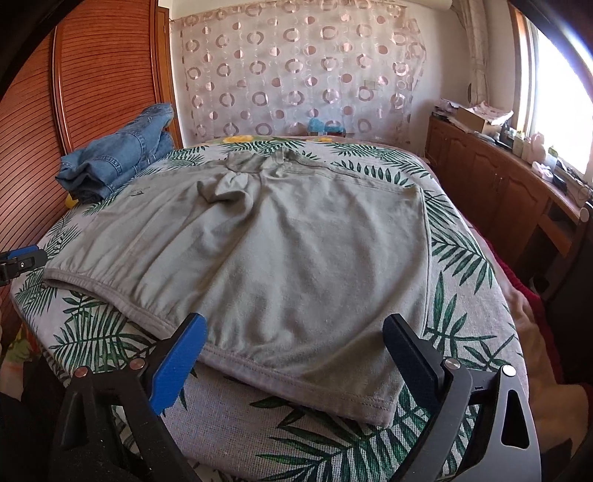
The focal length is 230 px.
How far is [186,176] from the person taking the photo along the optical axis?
253mm

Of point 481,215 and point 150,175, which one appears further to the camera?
point 481,215

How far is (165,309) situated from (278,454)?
0.311ft

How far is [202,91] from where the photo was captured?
1.67 metres

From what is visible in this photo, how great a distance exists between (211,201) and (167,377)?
0.524 feet

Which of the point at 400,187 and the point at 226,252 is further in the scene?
the point at 400,187

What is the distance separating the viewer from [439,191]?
0.721 feet

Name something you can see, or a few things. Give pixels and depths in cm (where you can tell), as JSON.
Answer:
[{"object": "wooden sliding wardrobe", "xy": [93, 96]}, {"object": "waistband", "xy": [334, 393], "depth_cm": 8.1}]

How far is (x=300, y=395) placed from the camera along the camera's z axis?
0.08m

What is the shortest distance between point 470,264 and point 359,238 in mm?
91

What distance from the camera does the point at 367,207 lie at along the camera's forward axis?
0.611 ft

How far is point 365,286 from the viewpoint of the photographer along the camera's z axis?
0.12 metres

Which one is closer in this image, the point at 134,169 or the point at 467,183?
the point at 134,169

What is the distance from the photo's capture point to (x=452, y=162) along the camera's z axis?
4.441ft

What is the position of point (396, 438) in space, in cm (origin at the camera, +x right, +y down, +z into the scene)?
(4.2, 7.6, 6.8)

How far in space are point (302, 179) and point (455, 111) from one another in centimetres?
193.8

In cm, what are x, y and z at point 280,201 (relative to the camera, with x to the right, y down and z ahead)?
(-1.2, -4.5, 18.7)

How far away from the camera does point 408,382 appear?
7.2 centimetres
